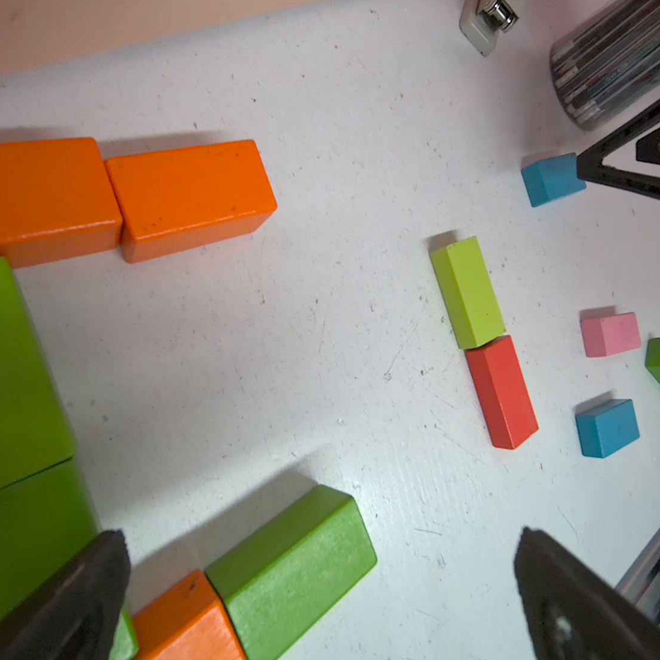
- The length of the green block at pixel [292, 571] is what?
(A) 58 mm (B) 41 mm
- A
- Which is the closer of the two, the orange block at pixel [182, 639] or the green block at pixel [292, 571]?
(A) the orange block (B) the green block
- A
